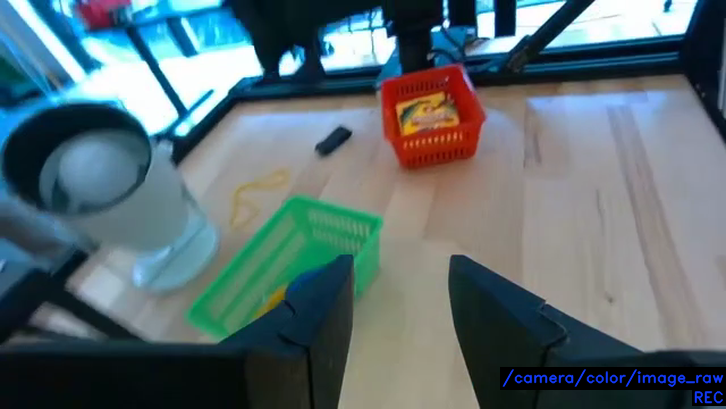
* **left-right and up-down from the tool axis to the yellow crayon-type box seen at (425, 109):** Right: 2.7 in, then up: 0.4 in.
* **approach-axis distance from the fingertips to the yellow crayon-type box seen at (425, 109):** 16.5 in.
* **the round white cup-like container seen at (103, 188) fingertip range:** 12.5 in.
